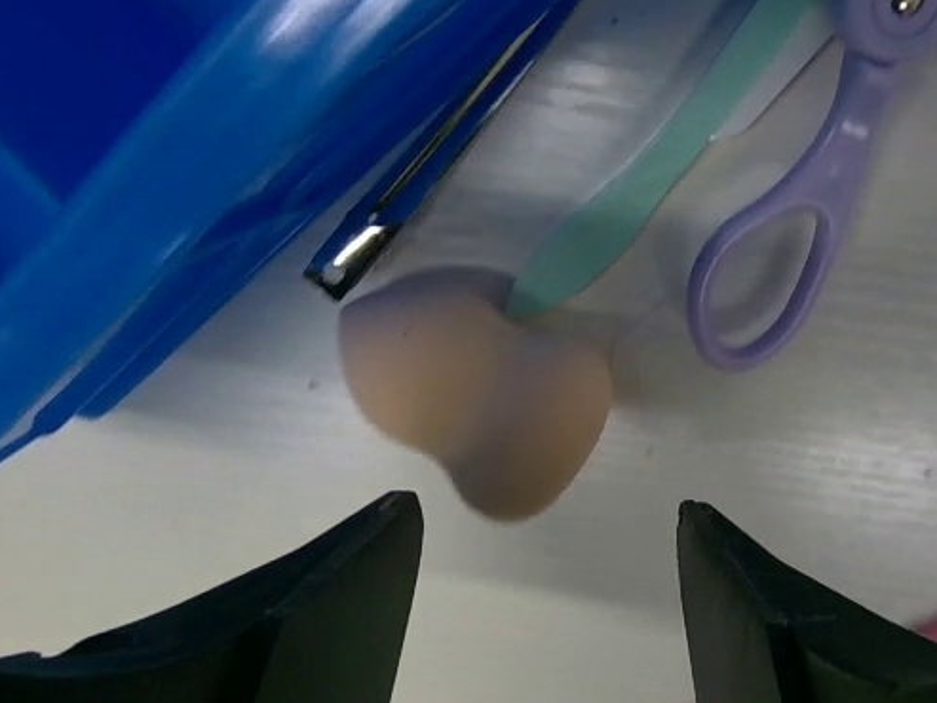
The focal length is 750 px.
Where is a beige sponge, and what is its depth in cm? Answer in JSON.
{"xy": [476, 396], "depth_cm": 14.0}
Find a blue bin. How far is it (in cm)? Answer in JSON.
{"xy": [175, 158], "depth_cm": 7.7}
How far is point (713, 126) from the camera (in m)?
0.14
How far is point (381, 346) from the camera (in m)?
0.14
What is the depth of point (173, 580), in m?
0.20
